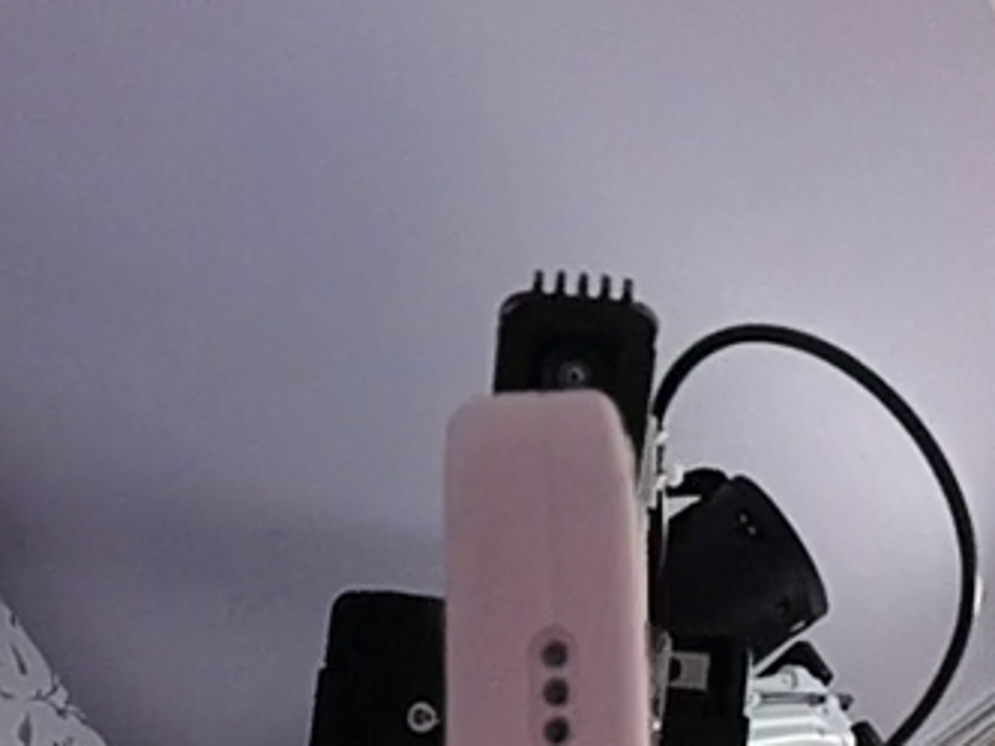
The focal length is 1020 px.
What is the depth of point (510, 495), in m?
0.073
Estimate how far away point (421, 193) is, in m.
0.728
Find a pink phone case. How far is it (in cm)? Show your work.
Pixel: (546, 684)
Endpoints: (446, 723), (647, 727)
Size in the image = √((647 - 446)² + (727 - 723)²) = 201 px
Physical size ≈ 1.3 cm
Depth = focal length × physical size / size in the image = 1020 × 1.3 / 201 = 6.6 cm
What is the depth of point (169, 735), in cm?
71.7
